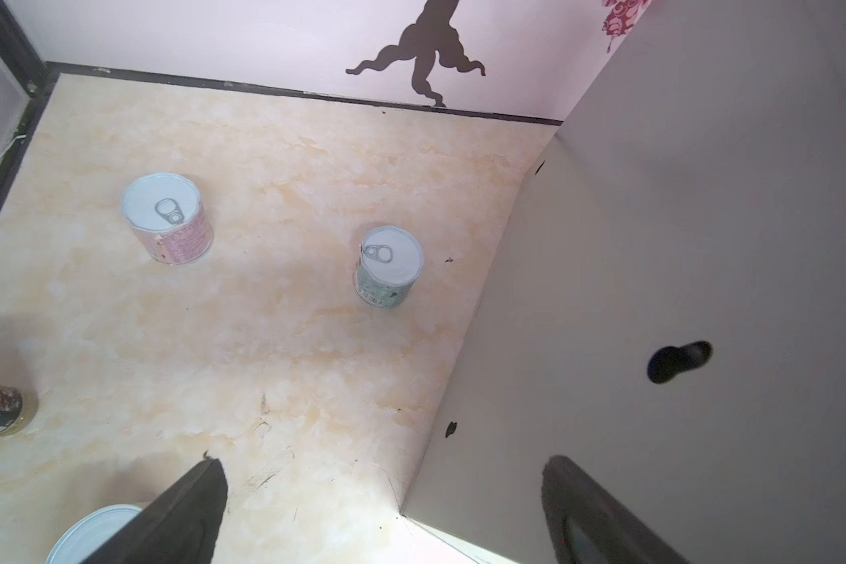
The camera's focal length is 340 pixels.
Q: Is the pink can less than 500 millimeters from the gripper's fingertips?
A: Yes
